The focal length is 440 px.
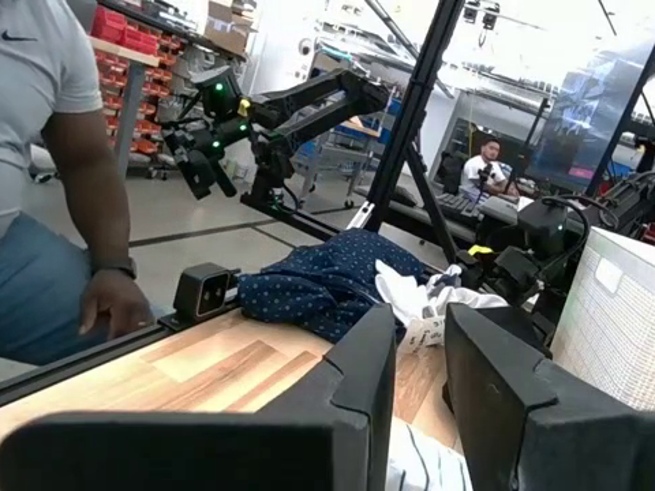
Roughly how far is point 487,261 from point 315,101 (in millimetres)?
513

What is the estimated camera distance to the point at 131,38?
310.1 centimetres

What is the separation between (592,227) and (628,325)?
228mm

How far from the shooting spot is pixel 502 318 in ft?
1.62

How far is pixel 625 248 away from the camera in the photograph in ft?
1.48

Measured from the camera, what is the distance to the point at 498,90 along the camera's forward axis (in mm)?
4595

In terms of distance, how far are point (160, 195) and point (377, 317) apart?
3874 mm

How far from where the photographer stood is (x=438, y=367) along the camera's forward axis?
0.53 metres

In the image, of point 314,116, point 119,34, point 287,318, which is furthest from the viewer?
point 119,34

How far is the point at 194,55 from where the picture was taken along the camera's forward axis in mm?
4181

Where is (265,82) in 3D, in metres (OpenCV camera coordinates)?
(-0.621, -1.668, 4.640)

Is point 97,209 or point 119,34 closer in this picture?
point 97,209

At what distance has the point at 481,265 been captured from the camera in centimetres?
64.4

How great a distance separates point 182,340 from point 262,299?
9.5cm

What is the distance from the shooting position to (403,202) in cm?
109.0

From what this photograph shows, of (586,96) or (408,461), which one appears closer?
(408,461)

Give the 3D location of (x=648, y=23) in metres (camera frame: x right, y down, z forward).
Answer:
(0.724, -0.502, 0.923)

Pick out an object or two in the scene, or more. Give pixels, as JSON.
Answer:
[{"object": "person", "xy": [14, 162]}]
